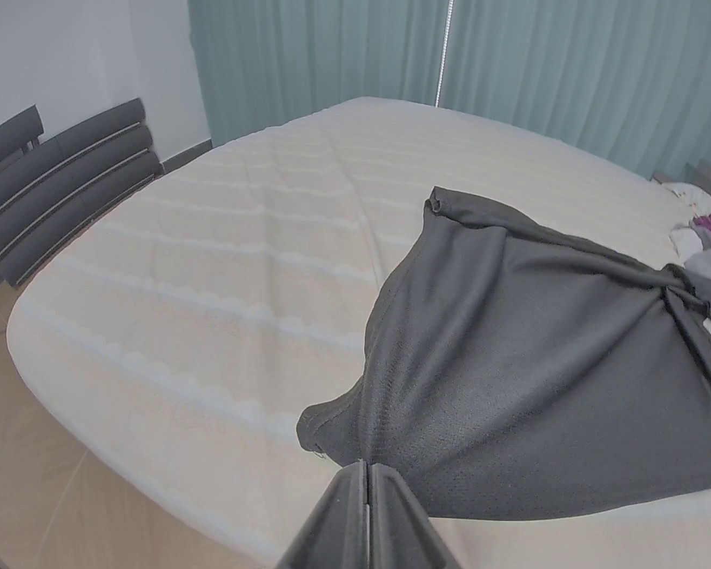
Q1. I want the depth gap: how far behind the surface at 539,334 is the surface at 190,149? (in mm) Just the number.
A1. 1667

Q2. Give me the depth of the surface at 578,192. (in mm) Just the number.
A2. 506

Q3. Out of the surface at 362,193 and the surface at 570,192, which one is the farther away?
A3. surface at 570,192

